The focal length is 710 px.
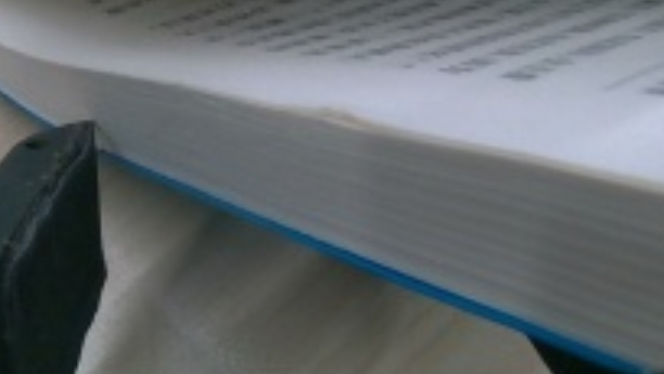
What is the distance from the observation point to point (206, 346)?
0.410 ft

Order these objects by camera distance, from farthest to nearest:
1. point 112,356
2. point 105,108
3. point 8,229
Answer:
point 112,356, point 105,108, point 8,229

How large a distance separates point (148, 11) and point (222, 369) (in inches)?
2.46

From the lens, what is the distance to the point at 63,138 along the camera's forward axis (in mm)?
89

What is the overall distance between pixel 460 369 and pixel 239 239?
4.5 cm

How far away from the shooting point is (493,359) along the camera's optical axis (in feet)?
0.430

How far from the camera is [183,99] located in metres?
0.084

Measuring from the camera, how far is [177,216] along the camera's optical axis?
0.135 m

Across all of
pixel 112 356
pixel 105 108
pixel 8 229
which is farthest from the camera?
pixel 112 356

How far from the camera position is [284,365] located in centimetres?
12.6

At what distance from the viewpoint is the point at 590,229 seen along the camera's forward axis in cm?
6.5

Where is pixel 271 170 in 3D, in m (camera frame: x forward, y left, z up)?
(0.083, 0.007, 0.002)

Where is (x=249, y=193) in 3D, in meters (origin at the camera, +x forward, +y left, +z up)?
(0.089, 0.011, -0.001)

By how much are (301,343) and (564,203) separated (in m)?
0.073

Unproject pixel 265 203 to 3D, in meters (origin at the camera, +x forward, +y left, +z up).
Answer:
(0.088, 0.009, -0.002)

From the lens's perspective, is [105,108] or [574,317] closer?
[574,317]

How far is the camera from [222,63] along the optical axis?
0.086m

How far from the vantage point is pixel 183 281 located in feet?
0.424

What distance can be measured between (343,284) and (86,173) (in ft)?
0.195

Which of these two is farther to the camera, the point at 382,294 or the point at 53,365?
the point at 382,294

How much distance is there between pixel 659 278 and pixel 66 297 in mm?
60

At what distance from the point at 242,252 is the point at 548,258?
0.242ft

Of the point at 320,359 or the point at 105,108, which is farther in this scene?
the point at 320,359
